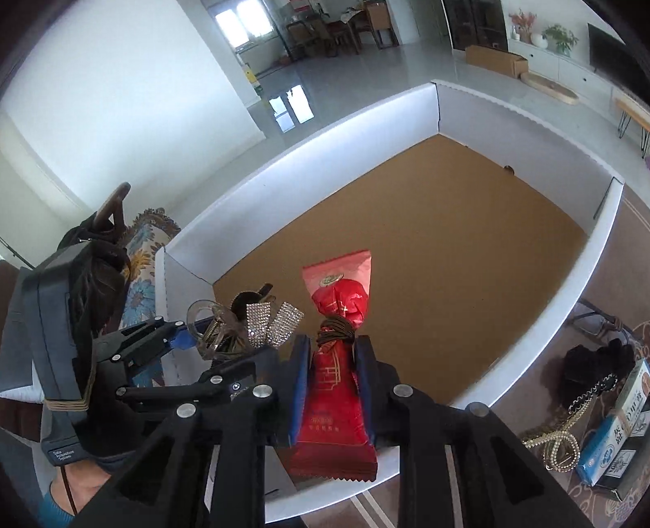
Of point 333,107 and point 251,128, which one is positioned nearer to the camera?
point 251,128

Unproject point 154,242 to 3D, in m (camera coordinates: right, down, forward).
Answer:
(-0.553, -0.079, 0.679)

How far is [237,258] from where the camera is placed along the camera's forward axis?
0.317 metres

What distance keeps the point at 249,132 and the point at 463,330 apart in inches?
74.69

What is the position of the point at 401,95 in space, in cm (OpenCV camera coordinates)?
(9.9, -22.5, 26.7)

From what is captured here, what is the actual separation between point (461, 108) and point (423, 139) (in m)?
0.084

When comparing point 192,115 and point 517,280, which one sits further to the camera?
point 192,115

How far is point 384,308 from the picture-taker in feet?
0.750

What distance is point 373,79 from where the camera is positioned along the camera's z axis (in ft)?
6.505

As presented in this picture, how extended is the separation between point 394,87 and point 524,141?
2101 mm

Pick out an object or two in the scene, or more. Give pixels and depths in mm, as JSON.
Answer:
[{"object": "red packet", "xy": [336, 390], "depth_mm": 98}]

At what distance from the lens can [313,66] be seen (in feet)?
9.763

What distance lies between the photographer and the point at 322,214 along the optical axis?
0.316 metres

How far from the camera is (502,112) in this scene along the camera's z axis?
0.207m

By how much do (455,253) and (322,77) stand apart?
321.4cm

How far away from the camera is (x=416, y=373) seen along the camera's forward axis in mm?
187

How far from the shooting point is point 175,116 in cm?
123.9
